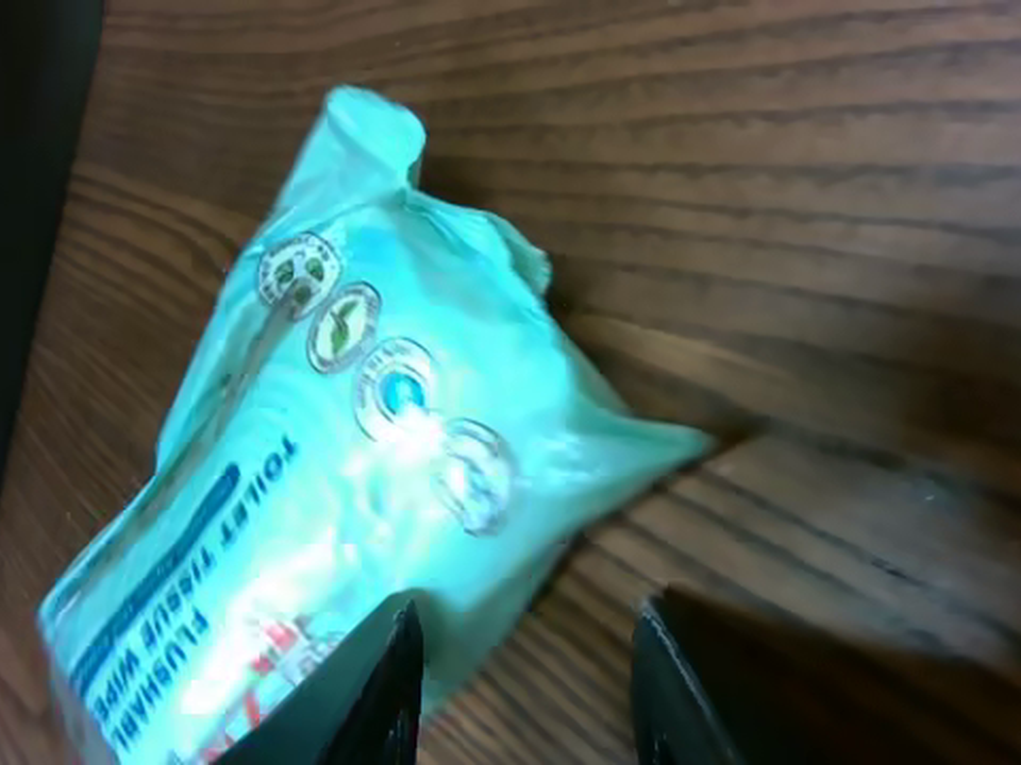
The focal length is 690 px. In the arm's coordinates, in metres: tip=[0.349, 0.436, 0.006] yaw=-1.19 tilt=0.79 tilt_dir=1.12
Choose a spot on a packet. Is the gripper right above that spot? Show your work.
Packet: at (343, 449)
Going straight down, the gripper lands at: (524, 632)
Offset right in the picture ~ -0.016 m
Offset up in the picture ~ 0.025 m
Picture right, in the arm's axes = (cos(yaw), sin(yaw)) = (cos(-1.19), sin(-1.19)) = (0.372, -0.928)
Picture up, in the arm's axes = (-sin(yaw), cos(yaw)) = (0.928, 0.372)
Move = offset right * picture right + offset up * picture up = -0.016 * (0.372, -0.928) + 0.025 * (0.928, 0.372) = (0.017, 0.024) m
Goal = tip + move = (0.349, 0.436) + (0.017, 0.024) = (0.366, 0.460) m
Length of the move = sqrt(0.017**2 + 0.024**2) = 0.029 m
Lined up (within 0.02 m)? 0.029 >= 0.02, so no
